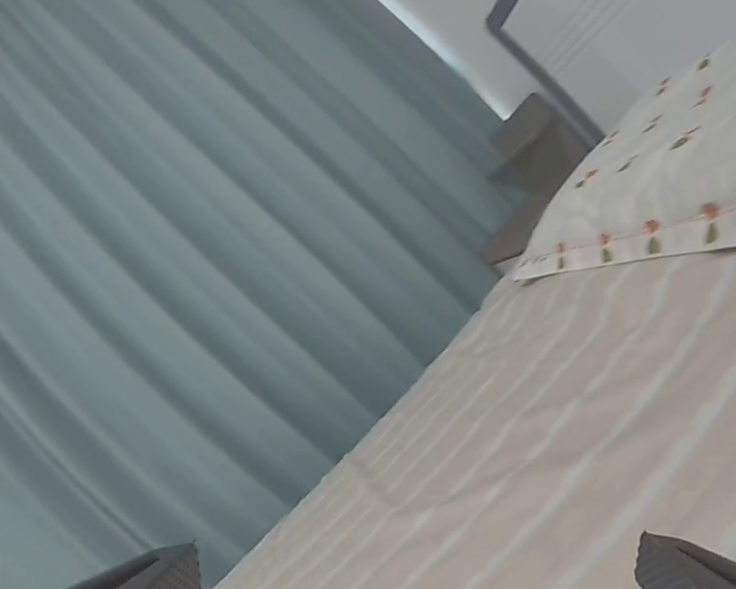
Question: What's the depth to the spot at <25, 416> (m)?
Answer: 1.211 m

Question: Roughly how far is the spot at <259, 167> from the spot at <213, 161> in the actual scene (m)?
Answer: 0.132 m

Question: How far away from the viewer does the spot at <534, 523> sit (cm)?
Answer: 32.4 cm

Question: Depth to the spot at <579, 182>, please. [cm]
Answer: 64.8 cm

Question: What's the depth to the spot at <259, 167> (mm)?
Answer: 1290 mm

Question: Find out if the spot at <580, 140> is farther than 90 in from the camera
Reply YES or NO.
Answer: NO

